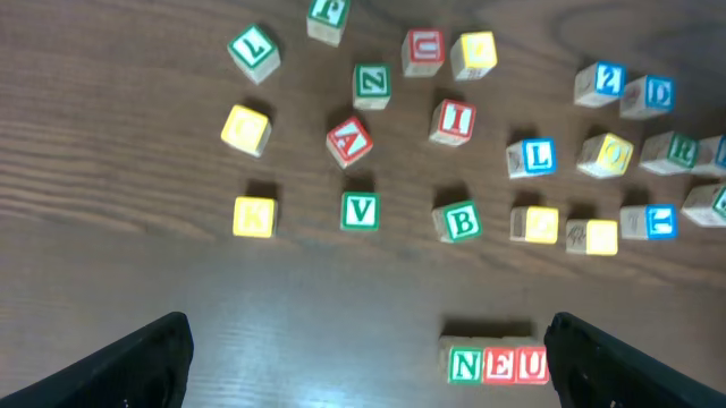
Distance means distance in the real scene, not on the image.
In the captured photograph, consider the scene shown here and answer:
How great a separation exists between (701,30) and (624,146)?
0.185 meters

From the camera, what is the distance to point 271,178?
327 millimetres

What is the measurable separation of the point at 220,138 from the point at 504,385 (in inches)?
13.57

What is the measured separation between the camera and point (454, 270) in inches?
13.49

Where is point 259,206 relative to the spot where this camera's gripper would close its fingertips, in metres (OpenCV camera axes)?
(-0.084, -0.032, 0.199)

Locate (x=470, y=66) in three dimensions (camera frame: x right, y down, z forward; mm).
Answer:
(92, -122, 324)

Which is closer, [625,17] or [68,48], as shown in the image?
[68,48]

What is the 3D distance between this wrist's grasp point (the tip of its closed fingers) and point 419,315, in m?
0.256

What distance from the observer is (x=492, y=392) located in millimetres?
341

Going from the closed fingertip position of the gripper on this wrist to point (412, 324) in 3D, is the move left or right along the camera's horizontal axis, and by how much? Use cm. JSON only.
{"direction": "right", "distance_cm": 4.4}

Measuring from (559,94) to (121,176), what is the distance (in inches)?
16.31

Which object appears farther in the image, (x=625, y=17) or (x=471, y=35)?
(x=625, y=17)

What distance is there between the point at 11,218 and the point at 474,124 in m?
0.409

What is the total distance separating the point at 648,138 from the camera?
0.373 metres

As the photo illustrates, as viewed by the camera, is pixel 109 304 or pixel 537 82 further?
pixel 537 82

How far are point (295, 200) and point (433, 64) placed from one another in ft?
0.561

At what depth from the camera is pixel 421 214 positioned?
1.121ft

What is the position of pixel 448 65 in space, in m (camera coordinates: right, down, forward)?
(0.080, -0.134, 0.353)

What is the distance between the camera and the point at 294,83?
33.4cm

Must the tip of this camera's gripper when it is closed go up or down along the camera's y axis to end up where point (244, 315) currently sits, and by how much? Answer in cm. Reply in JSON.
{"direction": "down", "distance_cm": 6.3}

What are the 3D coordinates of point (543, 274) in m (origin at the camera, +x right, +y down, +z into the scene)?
(0.172, 0.068, 0.353)

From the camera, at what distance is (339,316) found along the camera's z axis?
32.8 centimetres

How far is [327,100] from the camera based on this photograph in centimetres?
33.7

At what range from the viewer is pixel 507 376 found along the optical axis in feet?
1.026

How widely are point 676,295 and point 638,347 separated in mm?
68
